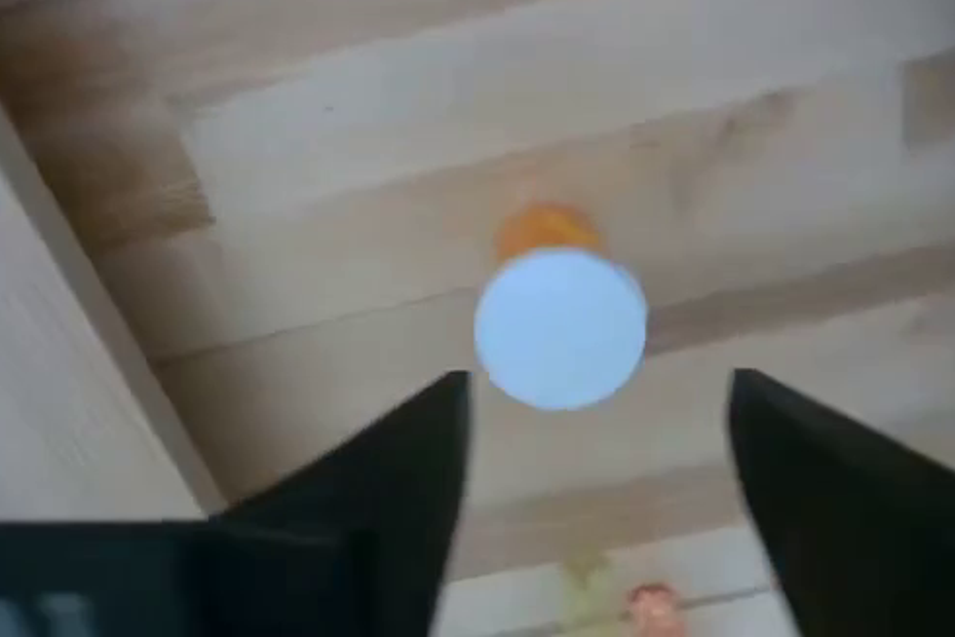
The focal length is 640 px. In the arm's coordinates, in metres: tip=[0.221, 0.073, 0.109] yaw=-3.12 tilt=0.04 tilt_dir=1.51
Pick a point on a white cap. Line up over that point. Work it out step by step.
White cap: pixel (564, 308)
Where the gripper would land: (583, 276)
Gap right in the picture ≈ -0.005 m
Gap up in the picture ≈ -0.009 m
Picture right, in the arm's axes = (cos(yaw), sin(yaw)) = (cos(-3.12), sin(-3.12)) = (-1.000, -0.022)
Picture up, in the arm's axes = (-sin(yaw), cos(yaw)) = (0.022, -1.000)
Move = gap right × picture right + gap up × picture up = -0.005 × (-1.000, -0.022) + (-0.009) × (0.022, -1.000) = (0.005, 0.009) m
Goal = tip + move = (0.221, 0.073) + (0.005, 0.009) = (0.226, 0.082) m
Distance to move = √(0.005² + 0.009²) = 0.010 m
Already lined up (within 0.02 m)? 0.010 < 0.02, so yes
